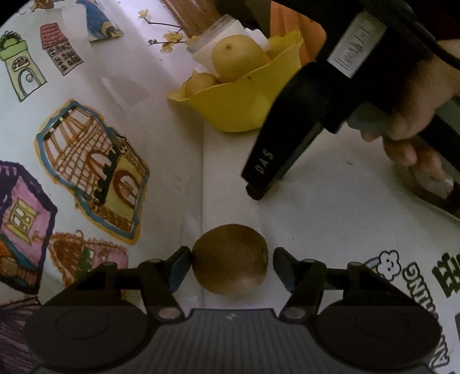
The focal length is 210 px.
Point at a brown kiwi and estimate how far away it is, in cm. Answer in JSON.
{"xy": [230, 256], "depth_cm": 14.0}
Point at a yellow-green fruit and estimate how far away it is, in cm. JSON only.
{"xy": [237, 55], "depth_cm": 17.6}
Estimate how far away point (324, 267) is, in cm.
9.4
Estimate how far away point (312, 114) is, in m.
0.078
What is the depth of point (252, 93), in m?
0.221
